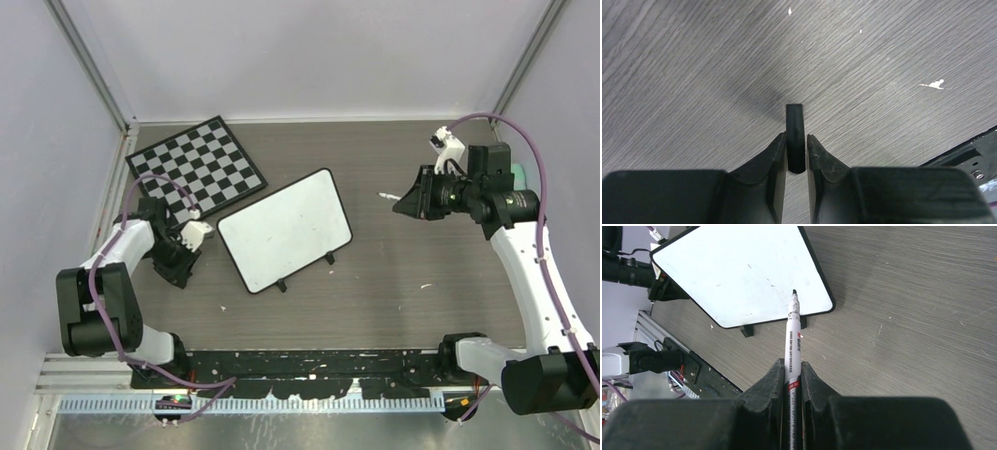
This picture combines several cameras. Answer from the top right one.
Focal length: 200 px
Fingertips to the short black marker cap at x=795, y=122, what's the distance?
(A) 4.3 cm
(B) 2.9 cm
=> (B)
